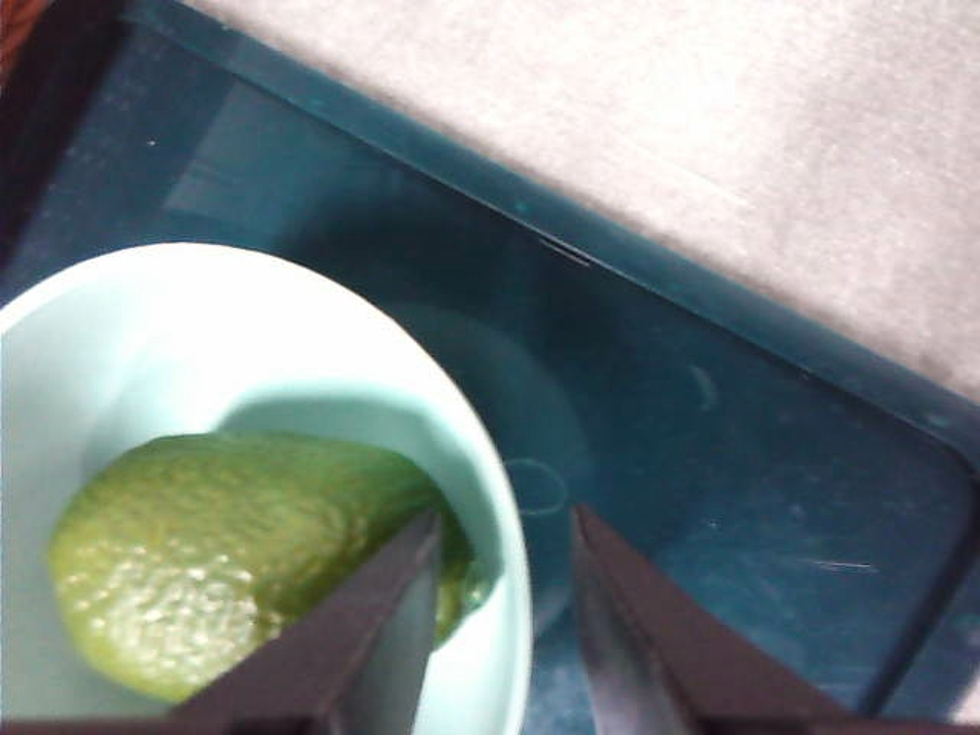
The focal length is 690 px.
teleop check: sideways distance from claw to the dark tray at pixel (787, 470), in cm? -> 5.9 cm right, roughly.
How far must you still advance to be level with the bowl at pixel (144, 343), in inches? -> Close to 0.8 in.
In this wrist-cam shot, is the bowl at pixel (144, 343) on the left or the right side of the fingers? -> Left, judging by the image.
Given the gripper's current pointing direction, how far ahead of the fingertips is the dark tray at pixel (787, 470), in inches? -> Around 0.9 in to go.
